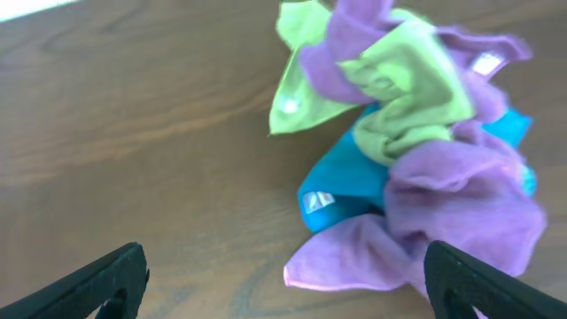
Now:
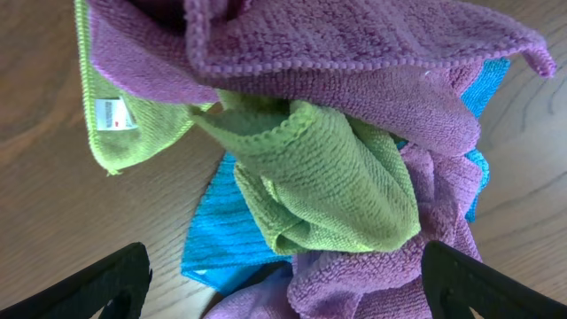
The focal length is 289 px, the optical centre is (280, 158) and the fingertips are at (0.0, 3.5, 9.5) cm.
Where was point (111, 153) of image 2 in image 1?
[280, 118]
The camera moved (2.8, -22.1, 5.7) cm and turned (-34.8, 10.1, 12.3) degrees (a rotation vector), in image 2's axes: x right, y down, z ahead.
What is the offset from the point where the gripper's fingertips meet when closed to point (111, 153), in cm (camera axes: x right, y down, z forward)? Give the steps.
Same point in image 1: (280, 118)
Lens distortion: small
Corrected for the turn = (280, 118) rotated by (34.8, -10.1, -12.3) degrees = (182, -103)
Parallax in y = -103 − 153 = -256 px
Pixels from centre = -103 − 158 = -261 px
Depth = (focal length × move down − pixels from centre × move ahead) / parallax = (289 × (-22.1) − (-261) × 5.7) / (-256) = (-6386.9 − (-1487.7)) / (-256) = -4899.2 / (-256) = 19.1 cm
Right of the camera = (x − centre x) × depth / focal length = (111 − 280) × 19.1 / 289 = -11.2 cm
Down from the camera = (y − centre y) × depth / focal length = (153 − 158) × 19.1 / 289 = -0.3 cm
Offset = (right, down, depth) − fingertips = (-11.2, -0.3, 19.1) − (0.0, 3.5, 9.5) = (-11.2, -3.8, 9.6) cm
If I closed now, would that point be between the fingertips? no
